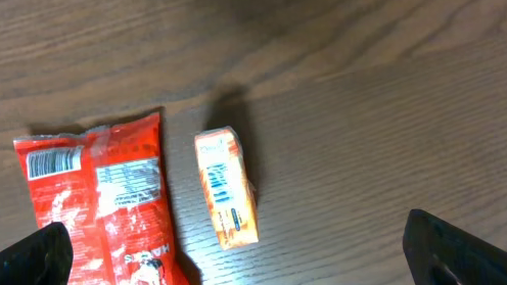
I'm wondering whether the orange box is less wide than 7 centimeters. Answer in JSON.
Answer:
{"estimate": true}
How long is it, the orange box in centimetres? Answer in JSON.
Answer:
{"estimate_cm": 8}
